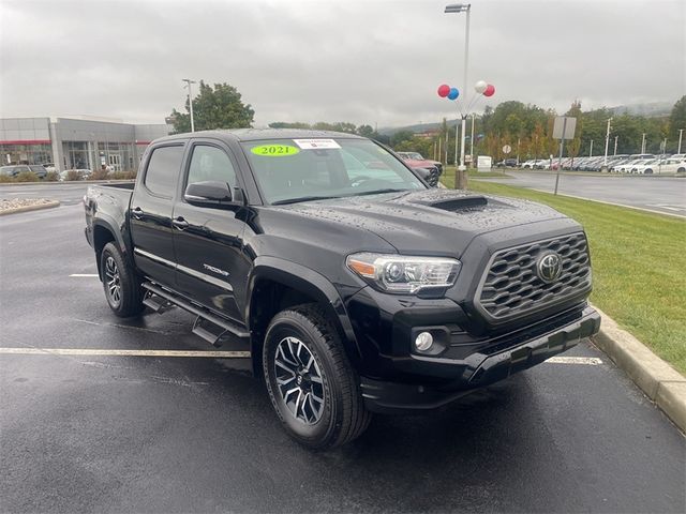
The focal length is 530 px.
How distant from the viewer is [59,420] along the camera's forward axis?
366 cm

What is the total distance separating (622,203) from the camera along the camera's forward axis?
18.1m

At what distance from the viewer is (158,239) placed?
15.5 feet

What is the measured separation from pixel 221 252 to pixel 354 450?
1.63 m

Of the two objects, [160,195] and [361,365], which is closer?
[361,365]

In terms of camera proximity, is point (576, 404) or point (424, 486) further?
point (576, 404)

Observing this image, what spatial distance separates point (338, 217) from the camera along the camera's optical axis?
10.3 ft

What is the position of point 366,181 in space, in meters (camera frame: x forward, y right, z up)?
(4.31, 0.19, 0.61)

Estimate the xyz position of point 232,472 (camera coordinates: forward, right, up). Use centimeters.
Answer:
(301, -63, -122)

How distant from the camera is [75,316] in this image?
6.02 meters

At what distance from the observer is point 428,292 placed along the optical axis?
271cm

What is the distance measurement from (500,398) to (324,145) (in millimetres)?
2413

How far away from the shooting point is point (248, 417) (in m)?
3.65

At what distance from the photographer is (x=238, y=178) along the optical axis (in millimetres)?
3809

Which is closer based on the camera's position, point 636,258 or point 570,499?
point 570,499

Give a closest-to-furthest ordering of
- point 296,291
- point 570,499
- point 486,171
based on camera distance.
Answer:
1. point 570,499
2. point 296,291
3. point 486,171

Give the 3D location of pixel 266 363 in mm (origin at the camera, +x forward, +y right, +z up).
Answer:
(3500, -506, -704)

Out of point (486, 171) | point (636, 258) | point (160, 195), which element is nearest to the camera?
point (160, 195)

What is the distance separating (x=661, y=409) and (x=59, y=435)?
4.00 m

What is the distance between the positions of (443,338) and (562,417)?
56.7 inches

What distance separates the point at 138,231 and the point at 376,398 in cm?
331

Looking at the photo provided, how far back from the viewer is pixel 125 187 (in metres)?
6.00

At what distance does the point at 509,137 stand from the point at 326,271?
82771mm
